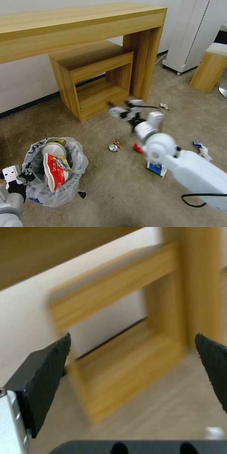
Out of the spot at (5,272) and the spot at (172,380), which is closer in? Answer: spot at (5,272)
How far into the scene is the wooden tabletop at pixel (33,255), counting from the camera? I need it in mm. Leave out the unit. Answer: 685
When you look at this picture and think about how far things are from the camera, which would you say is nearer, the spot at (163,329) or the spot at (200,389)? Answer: spot at (200,389)
